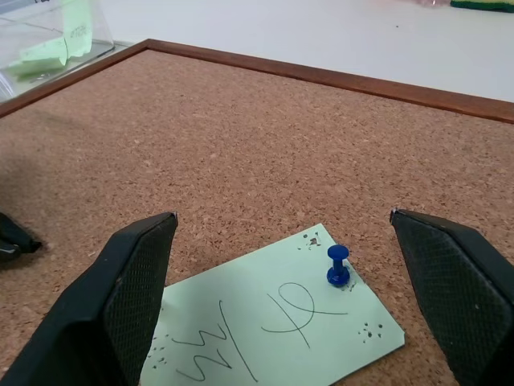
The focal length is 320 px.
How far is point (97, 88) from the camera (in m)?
0.251
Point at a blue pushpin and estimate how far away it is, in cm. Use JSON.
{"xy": [338, 265], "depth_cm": 10.1}
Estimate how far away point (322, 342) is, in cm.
9.3
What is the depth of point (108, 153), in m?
0.179
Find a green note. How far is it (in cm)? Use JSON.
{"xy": [265, 326], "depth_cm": 9.8}
